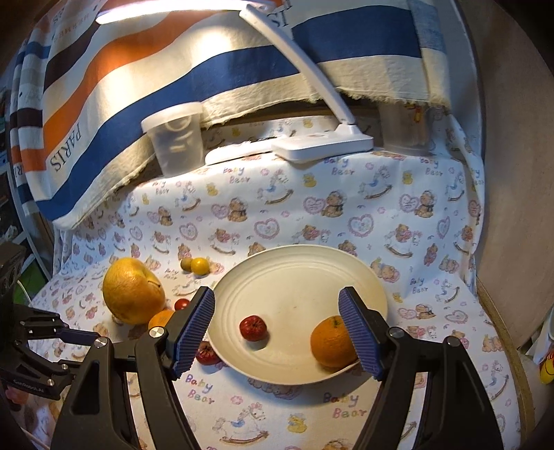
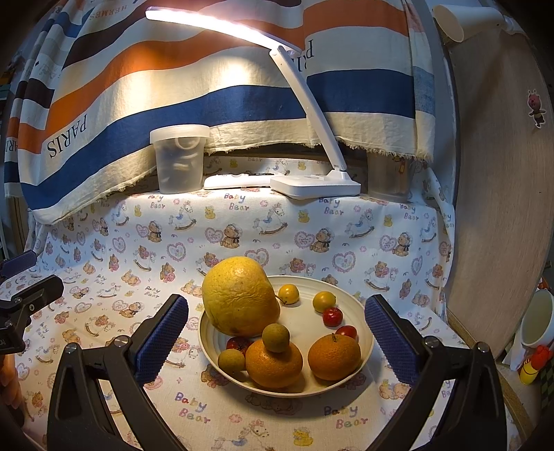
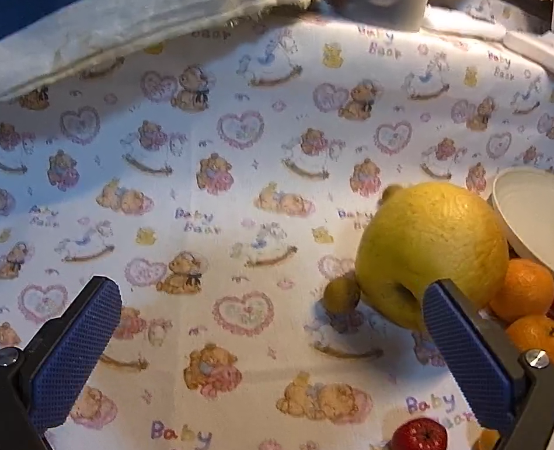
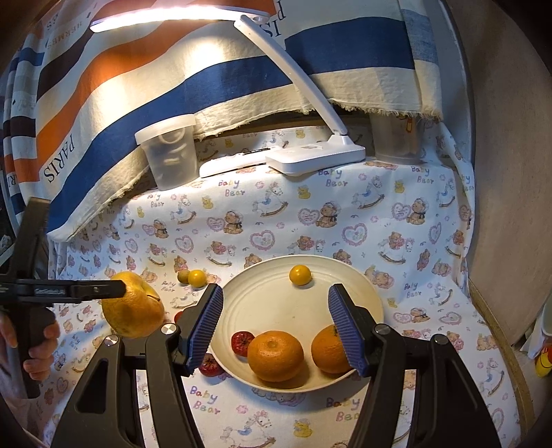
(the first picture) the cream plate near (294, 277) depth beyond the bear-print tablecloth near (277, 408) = 13.4 cm.
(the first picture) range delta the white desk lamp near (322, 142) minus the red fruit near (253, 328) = 4.7 cm.
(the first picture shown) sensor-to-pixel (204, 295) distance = 9.7 cm.
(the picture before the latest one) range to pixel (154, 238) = 25.2 cm.
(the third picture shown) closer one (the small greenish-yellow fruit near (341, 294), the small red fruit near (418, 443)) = The small red fruit.
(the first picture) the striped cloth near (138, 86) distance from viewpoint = 23.8 cm.
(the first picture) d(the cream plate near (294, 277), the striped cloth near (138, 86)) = 40.2 cm.
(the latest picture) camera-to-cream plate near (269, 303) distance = 25.4 cm.
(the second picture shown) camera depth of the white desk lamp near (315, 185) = 27.4 cm.
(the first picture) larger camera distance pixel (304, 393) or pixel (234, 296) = Pixel (234, 296).
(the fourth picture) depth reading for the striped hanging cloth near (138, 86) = 24.4 cm.
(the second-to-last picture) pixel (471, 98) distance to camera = 27.6 cm.
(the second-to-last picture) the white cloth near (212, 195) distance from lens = 28.8 cm.
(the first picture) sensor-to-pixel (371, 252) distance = 27.7 cm.
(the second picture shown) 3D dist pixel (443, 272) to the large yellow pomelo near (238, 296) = 32.5 cm.
